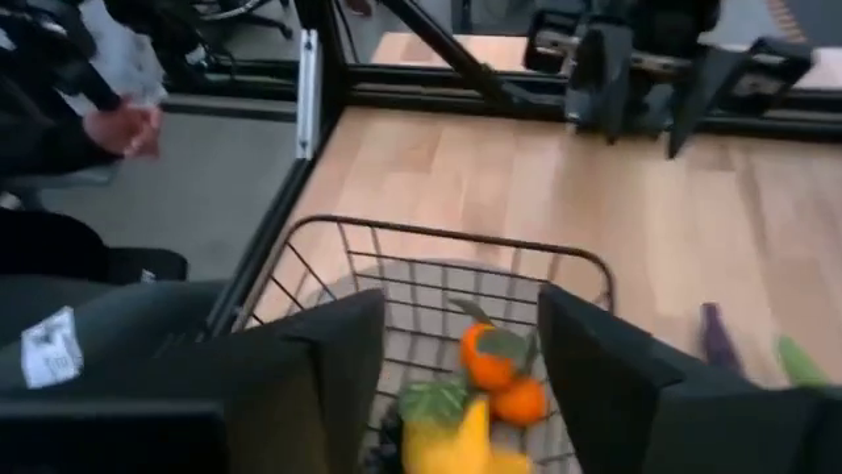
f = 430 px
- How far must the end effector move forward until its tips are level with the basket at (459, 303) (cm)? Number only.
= 25.0
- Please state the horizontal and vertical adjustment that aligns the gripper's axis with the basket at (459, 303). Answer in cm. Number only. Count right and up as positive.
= (2.6, -13.7)
